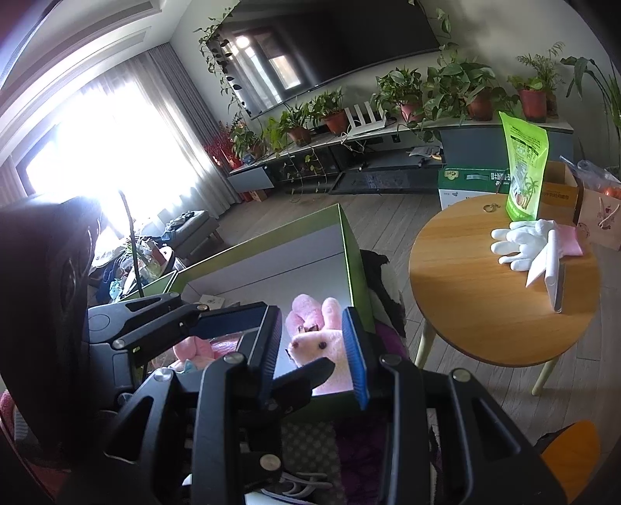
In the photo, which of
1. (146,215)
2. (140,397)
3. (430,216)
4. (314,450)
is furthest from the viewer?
(146,215)

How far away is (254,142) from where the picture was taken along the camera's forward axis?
185.0 cm

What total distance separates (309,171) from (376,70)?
2.781 ft

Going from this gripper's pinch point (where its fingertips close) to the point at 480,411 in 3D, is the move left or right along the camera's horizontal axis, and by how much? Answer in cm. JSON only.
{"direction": "right", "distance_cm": 5.1}

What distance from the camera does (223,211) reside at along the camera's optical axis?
2567mm

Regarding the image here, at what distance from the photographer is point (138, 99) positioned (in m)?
1.655

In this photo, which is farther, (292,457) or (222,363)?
(292,457)

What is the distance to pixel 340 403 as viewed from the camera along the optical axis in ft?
0.395

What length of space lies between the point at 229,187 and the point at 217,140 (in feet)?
1.873

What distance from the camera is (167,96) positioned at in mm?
1831

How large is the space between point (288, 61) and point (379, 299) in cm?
165.8

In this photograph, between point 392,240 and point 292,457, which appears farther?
point 392,240

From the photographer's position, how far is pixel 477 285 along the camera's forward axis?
0.296m

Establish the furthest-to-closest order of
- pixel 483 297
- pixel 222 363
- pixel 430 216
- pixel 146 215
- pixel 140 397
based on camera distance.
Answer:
pixel 146 215 > pixel 430 216 > pixel 483 297 > pixel 222 363 > pixel 140 397

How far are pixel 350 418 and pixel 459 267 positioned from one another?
301 millimetres

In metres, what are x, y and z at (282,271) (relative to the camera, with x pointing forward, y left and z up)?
(0.328, 0.041, -0.025)

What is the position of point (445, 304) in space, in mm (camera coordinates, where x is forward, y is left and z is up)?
(307, -196, -75)

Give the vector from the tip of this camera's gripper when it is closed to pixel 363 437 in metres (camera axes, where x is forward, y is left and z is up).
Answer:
(0.005, -0.036, -0.099)

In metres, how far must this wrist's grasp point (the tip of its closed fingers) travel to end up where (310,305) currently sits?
0.096

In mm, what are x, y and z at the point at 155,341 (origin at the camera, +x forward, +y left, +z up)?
(105, 87, -49)

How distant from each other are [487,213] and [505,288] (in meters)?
0.190

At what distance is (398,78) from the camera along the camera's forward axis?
2.707 ft

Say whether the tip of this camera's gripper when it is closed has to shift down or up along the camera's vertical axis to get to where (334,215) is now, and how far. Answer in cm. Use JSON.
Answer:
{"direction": "up", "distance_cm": 8.0}

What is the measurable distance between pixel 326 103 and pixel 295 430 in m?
1.438

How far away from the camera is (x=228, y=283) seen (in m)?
0.344

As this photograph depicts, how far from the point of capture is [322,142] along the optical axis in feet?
4.565

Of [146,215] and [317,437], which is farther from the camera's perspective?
[146,215]
